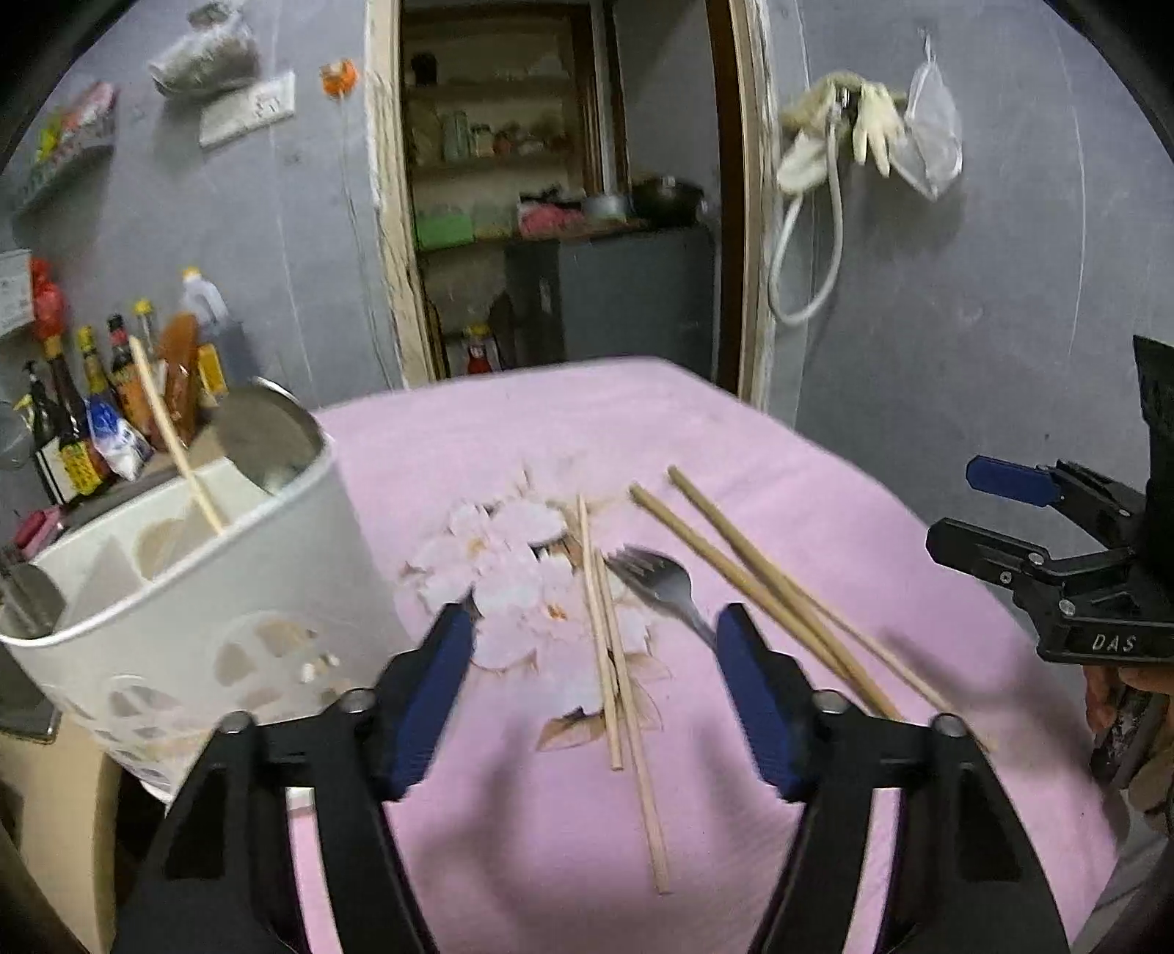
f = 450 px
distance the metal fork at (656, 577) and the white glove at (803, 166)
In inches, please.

Roughly 32.3 inches

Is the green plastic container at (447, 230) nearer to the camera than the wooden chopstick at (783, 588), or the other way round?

The wooden chopstick

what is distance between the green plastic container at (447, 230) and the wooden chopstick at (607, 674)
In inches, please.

Roughly 72.7 inches

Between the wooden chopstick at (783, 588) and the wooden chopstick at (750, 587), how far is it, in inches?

Roughly 0.7 inches

